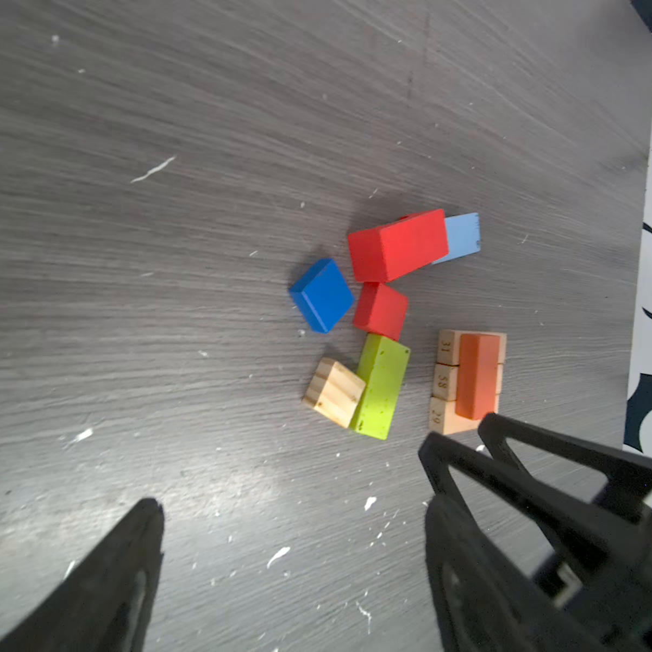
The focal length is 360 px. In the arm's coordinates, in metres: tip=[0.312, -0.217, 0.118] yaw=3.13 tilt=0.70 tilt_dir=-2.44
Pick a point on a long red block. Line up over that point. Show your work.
Long red block: pixel (398, 248)
Going straight down, the gripper lands at: (172, 415)
Offset right in the image ≈ 0.124 m
Offset up in the image ≈ 0.082 m
Image right, in the arm's axes = (cos(yaw), sin(yaw)) = (cos(3.13), sin(3.13)) = (-1.000, 0.012)
Image up, in the arm's axes = (-sin(yaw), cos(yaw)) = (-0.012, -1.000)
Move = offset right * image right + offset up * image up = 0.124 * (-1.000, 0.012) + 0.082 * (-0.012, -1.000) = (-0.125, -0.081) m
Target = tip + move = (0.312, -0.217) + (-0.125, -0.081) = (0.187, -0.298) m
Length of the move = sqrt((-0.125)^2 + (-0.081)^2) = 0.149 m
Lined up before the move (within 0.02 m)? 0.149 >= 0.02, so no
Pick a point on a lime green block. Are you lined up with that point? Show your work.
Lime green block: pixel (383, 356)
Going straight down, the gripper lands at: (172, 415)
Offset right in the image ≈ 0.132 m
Offset up in the image ≈ 0.020 m
Image right, in the arm's axes = (cos(yaw), sin(yaw)) = (cos(3.13), sin(3.13)) = (-1.000, 0.012)
Image up, in the arm's axes = (-sin(yaw), cos(yaw)) = (-0.012, -1.000)
Move = offset right * image right + offset up * image up = 0.132 * (-1.000, 0.012) + 0.020 * (-0.012, -1.000) = (-0.132, -0.018) m
Target = tip + move = (0.312, -0.217) + (-0.132, -0.018) = (0.180, -0.235) m
Length of the move = sqrt((-0.132)^2 + (-0.018)^2) = 0.133 m
Lined up (within 0.02 m)? 0.133 >= 0.02, so no
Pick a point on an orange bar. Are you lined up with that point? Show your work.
Orange bar: pixel (478, 372)
Going straight down, the gripper lands at: (172, 415)
Offset right in the image ≈ 0.214 m
Offset up in the image ≈ 0.003 m
Image right, in the arm's axes = (cos(yaw), sin(yaw)) = (cos(3.13), sin(3.13)) = (-1.000, 0.012)
Image up, in the arm's axes = (-sin(yaw), cos(yaw)) = (-0.012, -1.000)
Move = offset right * image right + offset up * image up = 0.214 * (-1.000, 0.012) + 0.003 * (-0.012, -1.000) = (-0.214, 0.000) m
Target = tip + move = (0.312, -0.217) + (-0.214, 0.000) = (0.098, -0.217) m
Length of the move = sqrt((-0.214)^2 + 0.000^2) = 0.214 m
Lined up (within 0.02 m)? 0.214 >= 0.02, so no
